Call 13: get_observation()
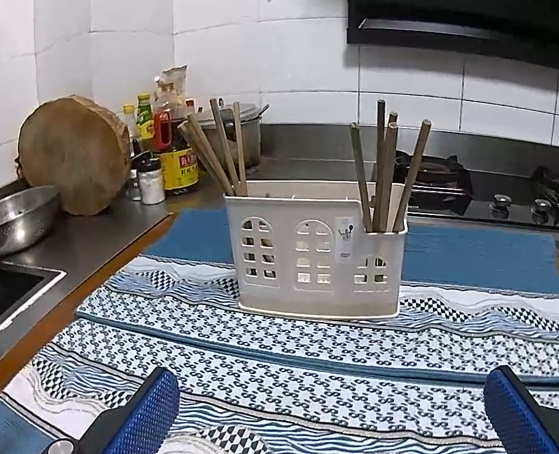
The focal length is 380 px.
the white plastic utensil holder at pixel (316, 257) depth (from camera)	39.8 cm
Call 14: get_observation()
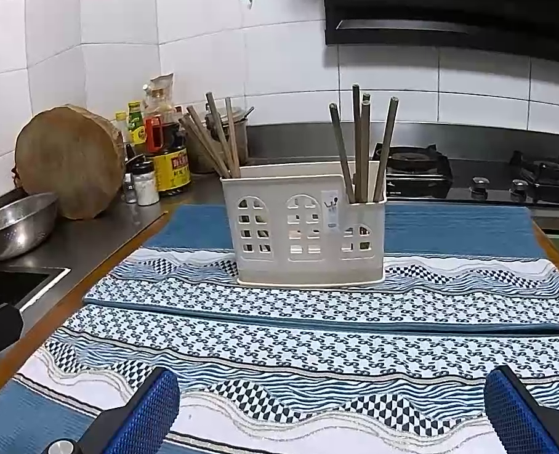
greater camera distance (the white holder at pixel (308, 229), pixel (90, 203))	Pixel (90, 203)
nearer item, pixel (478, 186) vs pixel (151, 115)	Pixel (478, 186)
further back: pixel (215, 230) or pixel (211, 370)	Pixel (215, 230)
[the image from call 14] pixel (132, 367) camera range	36.4 cm
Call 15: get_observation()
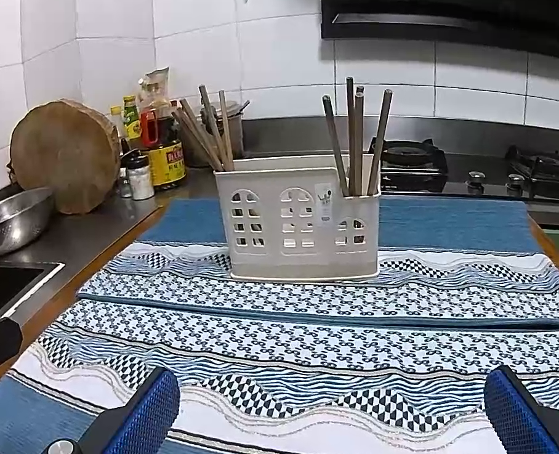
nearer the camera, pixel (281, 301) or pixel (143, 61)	Pixel (281, 301)
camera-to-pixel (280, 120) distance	126.2 cm
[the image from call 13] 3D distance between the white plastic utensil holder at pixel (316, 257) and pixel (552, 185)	84.0 cm
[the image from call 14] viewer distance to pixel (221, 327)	41.9 cm
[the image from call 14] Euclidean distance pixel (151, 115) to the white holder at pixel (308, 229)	71.3 cm
